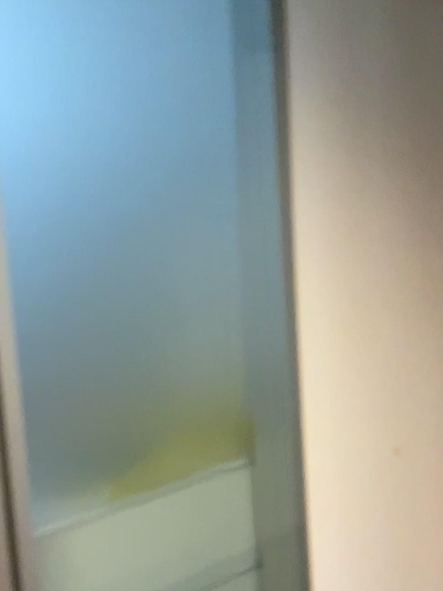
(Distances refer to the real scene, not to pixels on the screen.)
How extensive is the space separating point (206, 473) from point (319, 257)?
0.38m

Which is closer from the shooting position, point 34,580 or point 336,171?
point 34,580

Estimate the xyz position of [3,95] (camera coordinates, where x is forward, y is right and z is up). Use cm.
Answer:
(91, -27, 24)

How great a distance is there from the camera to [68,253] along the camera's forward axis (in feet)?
3.20

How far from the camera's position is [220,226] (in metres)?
1.11

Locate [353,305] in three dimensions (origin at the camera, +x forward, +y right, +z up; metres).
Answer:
(1.17, 0.21, -0.02)

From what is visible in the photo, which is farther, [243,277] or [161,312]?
[243,277]

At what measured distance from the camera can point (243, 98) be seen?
3.64 feet

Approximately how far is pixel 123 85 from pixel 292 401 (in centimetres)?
53

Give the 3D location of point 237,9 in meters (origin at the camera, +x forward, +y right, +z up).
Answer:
(1.09, 0.02, 0.42)

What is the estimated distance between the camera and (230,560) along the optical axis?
1160 millimetres

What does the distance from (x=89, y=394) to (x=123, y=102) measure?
40 centimetres

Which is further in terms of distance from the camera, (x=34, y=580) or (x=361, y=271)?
(x=361, y=271)

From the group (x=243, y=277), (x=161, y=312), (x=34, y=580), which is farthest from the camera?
(x=243, y=277)

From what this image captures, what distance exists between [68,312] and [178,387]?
0.22 m

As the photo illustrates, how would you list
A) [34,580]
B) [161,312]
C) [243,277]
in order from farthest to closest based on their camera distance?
[243,277] → [161,312] → [34,580]

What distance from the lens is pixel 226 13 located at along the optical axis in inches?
42.9

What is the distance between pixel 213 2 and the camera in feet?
3.56

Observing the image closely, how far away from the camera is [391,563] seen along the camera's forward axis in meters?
1.29

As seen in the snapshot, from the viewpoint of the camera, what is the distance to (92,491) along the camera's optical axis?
1.03m

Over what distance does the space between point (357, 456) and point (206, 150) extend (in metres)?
0.55

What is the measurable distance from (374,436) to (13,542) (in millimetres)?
632

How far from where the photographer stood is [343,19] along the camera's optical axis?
3.74 feet
